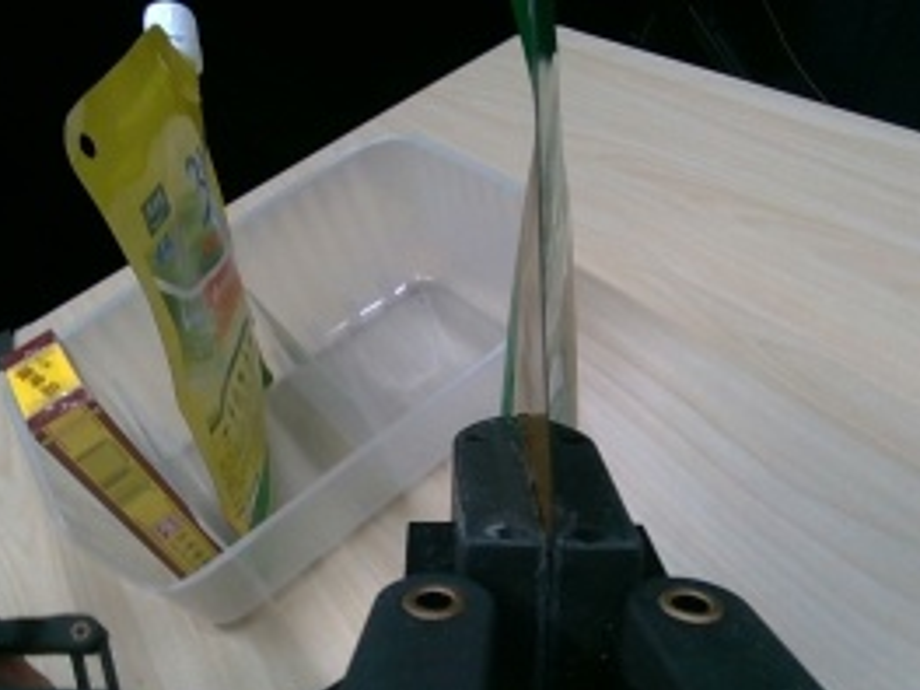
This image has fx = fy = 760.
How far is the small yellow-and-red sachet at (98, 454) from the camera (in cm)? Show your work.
True size: about 2.2 cm
Opposite edges: (74, 474), (123, 435)
Apparent size = sqrt((123 - 74)^2 + (474 - 435)^2) = 63 px
Distance = focal length * true size / apparent size = 760 * 2.2 / 63 = 26.5 cm
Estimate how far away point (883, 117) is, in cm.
127.6
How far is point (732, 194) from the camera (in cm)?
44.0
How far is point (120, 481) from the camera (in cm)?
29.0
